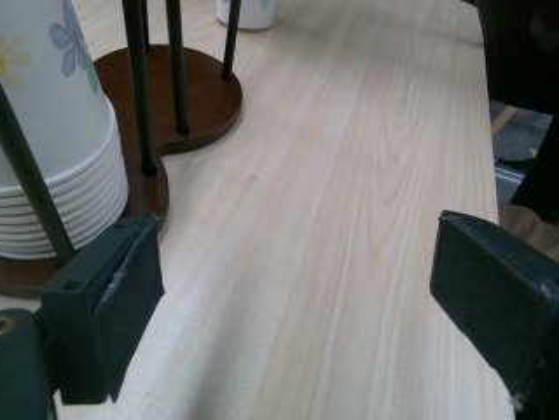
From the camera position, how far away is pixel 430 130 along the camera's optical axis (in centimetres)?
28.8

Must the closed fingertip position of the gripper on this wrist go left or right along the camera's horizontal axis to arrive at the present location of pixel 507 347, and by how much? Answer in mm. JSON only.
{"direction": "right", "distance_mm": 40}

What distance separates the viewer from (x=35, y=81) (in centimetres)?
10.9

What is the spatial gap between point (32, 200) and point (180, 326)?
8.0 cm

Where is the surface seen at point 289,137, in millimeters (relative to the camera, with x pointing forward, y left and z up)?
(255, -6, 49)

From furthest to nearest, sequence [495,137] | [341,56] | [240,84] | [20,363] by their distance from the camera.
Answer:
[495,137] > [341,56] > [240,84] > [20,363]

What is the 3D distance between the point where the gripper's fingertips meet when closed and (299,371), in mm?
78

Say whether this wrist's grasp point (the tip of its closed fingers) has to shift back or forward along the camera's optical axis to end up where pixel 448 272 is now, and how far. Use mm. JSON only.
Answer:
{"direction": "back", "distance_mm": 21}

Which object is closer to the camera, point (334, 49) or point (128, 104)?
point (128, 104)

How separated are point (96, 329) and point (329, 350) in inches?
4.98

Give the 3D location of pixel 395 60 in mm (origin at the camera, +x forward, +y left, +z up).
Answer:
(346, -104, 135)

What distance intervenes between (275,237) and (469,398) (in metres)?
0.114

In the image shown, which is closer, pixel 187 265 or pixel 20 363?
pixel 20 363

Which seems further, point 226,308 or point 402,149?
point 402,149

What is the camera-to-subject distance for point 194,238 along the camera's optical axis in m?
0.193

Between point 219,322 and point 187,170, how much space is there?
94 mm

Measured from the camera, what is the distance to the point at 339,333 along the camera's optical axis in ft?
0.578

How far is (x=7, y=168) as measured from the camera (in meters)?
0.120

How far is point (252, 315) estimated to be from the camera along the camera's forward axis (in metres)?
0.174

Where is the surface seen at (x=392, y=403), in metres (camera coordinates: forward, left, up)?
(0.161, -0.047, -0.081)

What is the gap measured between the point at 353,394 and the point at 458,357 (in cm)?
5.6

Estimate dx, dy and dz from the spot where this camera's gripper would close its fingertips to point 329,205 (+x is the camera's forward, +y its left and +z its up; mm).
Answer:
(110, -25, 10)

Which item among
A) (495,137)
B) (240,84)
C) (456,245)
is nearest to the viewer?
(456,245)

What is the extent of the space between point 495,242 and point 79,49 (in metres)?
0.134

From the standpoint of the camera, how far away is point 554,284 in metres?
0.065

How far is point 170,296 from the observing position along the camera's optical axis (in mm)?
172

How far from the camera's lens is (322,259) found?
0.654 feet
